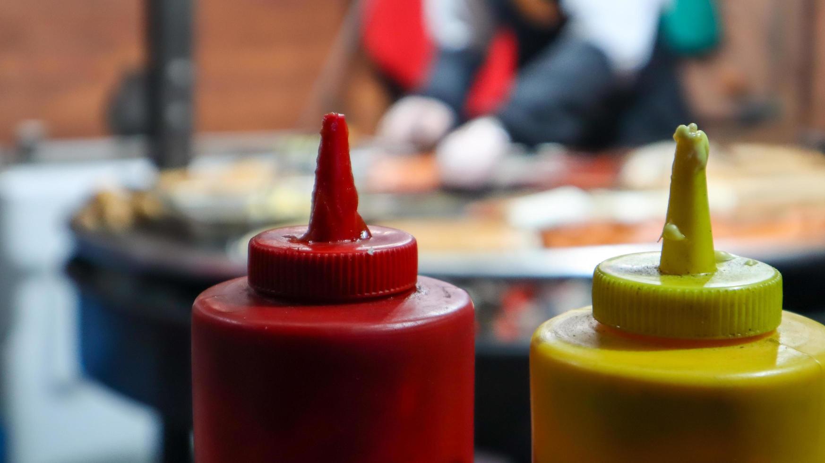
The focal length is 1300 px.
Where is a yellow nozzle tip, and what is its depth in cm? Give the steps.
Location: (689, 208)
Opposite edges: (685, 274), (691, 124)
Size in the image = √((691 - 685)² + (274 - 124)²) = 150 px
Real size ≈ 3.3 cm
Depth = focal length · real size / size in the image = 1300 · 3.3 / 150 = 28.6 cm
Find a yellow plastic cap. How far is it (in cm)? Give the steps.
Location: (687, 270)
Opposite edges: (677, 129), (694, 338)
Size in the image = √((694 - 677)² + (338 - 129)²) = 210 px
Real size ≈ 4.5 cm
Depth = focal length · real size / size in the image = 1300 · 4.5 / 210 = 27.9 cm
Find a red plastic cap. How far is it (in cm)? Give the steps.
Location: (332, 240)
Opposite edges: (324, 299), (342, 115)
Size in the image = √((342 - 324)² + (299 - 115)²) = 185 px
Real size ≈ 4.2 cm
Depth = focal length · real size / size in the image = 1300 · 4.2 / 185 = 29.5 cm
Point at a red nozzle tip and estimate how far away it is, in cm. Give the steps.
Location: (335, 188)
Opposite edges: (333, 112), (335, 241)
Size in the image = √((335 - 333)² + (241 - 112)²) = 129 px
Real size ≈ 3.0 cm
Depth = focal length · real size / size in the image = 1300 · 3.0 / 129 = 30.2 cm
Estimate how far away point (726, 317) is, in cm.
27.4
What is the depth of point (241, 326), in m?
0.280
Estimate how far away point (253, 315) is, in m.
0.282
